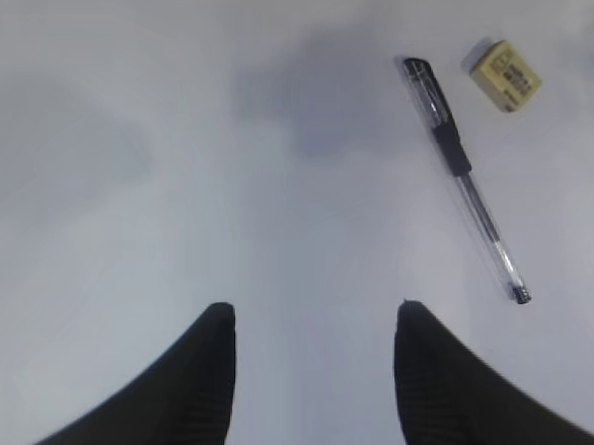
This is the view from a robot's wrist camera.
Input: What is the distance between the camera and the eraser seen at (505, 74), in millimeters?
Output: 260mm
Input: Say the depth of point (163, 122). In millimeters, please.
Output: 244mm
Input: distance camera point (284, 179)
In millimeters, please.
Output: 257mm
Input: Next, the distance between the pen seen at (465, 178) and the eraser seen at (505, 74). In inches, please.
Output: 2.3in
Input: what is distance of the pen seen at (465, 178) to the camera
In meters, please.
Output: 0.272m
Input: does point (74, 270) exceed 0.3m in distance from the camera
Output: no
